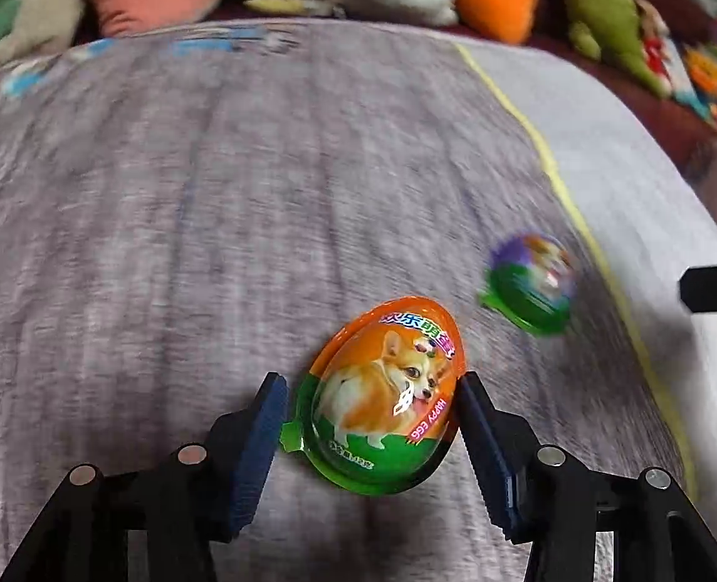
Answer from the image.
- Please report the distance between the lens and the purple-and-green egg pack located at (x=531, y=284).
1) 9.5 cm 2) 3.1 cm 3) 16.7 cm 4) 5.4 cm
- 3
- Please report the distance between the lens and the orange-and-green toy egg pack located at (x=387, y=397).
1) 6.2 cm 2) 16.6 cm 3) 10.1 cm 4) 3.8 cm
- 3
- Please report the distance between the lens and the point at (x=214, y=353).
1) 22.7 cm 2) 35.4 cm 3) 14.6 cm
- 3
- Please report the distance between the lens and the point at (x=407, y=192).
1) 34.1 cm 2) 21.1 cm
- 2
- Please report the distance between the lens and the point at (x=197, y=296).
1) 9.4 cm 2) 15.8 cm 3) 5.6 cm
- 2
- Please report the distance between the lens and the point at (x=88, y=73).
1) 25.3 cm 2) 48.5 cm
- 1
